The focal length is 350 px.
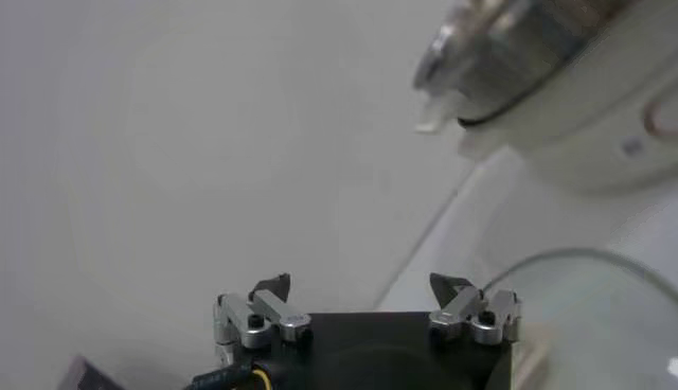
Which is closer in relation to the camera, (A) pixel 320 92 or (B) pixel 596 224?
(B) pixel 596 224

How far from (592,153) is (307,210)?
49.0cm

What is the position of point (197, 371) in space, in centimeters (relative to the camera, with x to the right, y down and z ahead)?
(-31.7, 38.1, 77.7)

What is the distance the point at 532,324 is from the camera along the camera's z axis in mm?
343

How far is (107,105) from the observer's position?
656 mm

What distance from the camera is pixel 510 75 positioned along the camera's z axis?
0.293 metres

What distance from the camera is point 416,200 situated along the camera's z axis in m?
0.701

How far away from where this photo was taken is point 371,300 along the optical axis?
74.6 centimetres

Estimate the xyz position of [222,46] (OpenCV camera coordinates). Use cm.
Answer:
(-21.3, -28.3, 63.7)

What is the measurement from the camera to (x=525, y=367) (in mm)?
324

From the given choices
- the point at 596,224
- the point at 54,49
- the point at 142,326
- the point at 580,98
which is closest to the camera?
the point at 580,98

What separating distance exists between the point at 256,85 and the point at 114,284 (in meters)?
0.514

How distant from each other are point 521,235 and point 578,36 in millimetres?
253

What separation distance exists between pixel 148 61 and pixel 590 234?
731 mm

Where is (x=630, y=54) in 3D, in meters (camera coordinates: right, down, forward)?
(0.212, -0.106, 0.252)

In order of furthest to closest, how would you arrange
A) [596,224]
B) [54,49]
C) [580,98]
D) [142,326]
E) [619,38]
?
1. [142,326]
2. [54,49]
3. [596,224]
4. [580,98]
5. [619,38]

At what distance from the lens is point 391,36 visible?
63.5 cm

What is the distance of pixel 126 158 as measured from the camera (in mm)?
679

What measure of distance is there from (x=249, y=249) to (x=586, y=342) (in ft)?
1.912

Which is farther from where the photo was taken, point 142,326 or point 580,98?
point 142,326

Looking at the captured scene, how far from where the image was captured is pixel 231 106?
0.659 m

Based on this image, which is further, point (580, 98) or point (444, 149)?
point (444, 149)

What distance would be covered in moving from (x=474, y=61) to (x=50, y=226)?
83.3 centimetres
